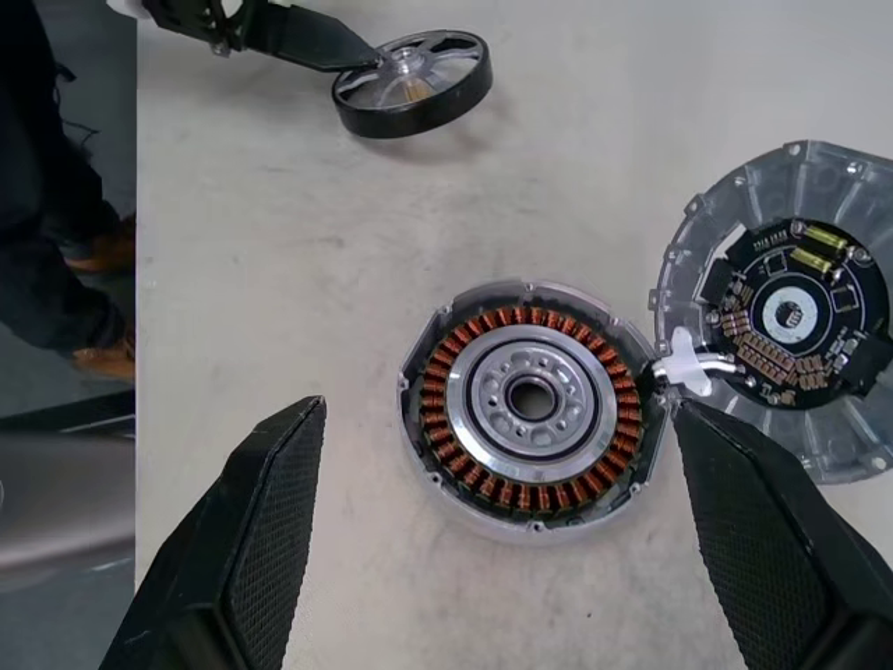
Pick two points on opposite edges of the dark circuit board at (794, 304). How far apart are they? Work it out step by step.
Physical size ≈ 5.1 cm
Edge pixels: (774, 225), (821, 404)
Size in pixels = √((821 - 774)² + (404 - 225)²) = 185 px
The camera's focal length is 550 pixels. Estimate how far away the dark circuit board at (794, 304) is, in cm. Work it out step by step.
Depth = focal length × physical size / size in pixels = 550 × 5.1 / 185 = 15.2 cm
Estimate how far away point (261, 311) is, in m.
0.230
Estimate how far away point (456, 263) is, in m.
0.244
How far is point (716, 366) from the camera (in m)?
0.166
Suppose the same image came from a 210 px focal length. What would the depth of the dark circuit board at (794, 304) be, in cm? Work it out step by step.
Depth = focal length × physical size / size in pixels = 210 × 5.1 / 185 = 5.8 cm
